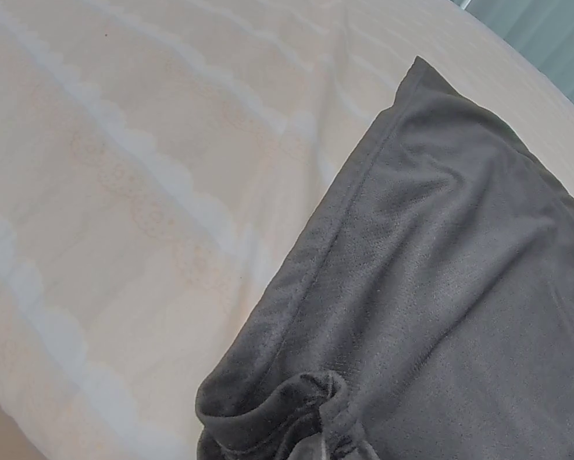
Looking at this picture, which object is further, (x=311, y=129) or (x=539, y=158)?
(x=539, y=158)

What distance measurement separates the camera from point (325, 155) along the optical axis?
0.179 metres

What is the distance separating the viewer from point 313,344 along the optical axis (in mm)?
111

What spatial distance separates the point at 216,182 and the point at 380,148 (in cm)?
10.8

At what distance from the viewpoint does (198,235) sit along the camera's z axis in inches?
5.10

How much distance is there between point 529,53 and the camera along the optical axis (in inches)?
41.64

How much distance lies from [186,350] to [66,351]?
0.046 meters

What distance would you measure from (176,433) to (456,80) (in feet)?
1.468

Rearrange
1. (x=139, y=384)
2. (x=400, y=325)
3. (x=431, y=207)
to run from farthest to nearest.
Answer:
(x=431, y=207) → (x=400, y=325) → (x=139, y=384)

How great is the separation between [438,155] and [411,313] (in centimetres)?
13.5

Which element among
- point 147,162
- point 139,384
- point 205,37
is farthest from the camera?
point 205,37

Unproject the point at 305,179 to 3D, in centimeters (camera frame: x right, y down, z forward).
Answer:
(0.9, -2.7, 16.0)

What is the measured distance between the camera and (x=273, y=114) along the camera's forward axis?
18.9 centimetres

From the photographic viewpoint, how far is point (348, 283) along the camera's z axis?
0.424 ft

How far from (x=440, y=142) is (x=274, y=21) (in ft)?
0.641

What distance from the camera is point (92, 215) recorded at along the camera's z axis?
122 millimetres

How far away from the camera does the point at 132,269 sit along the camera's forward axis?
0.375 ft

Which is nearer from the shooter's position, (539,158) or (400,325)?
(400,325)

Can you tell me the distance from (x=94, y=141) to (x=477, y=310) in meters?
0.221

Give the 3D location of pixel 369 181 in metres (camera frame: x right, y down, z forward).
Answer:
(0.047, -0.029, 0.172)

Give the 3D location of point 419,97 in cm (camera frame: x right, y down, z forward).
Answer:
(11.0, -11.9, 24.2)

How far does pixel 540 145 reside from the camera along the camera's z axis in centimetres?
34.0

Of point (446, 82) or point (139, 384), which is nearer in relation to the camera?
point (139, 384)
